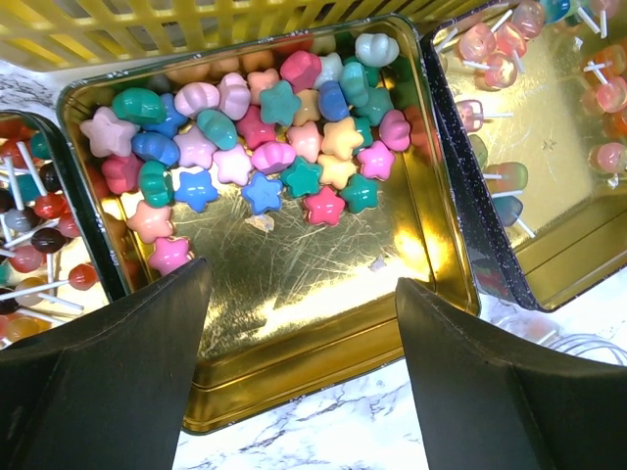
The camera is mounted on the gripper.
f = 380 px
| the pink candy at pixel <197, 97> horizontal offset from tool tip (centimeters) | left: 5.5 |
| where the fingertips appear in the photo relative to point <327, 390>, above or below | above |
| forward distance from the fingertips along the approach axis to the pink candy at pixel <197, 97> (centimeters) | 10.2 |
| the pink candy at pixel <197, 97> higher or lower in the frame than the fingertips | higher |
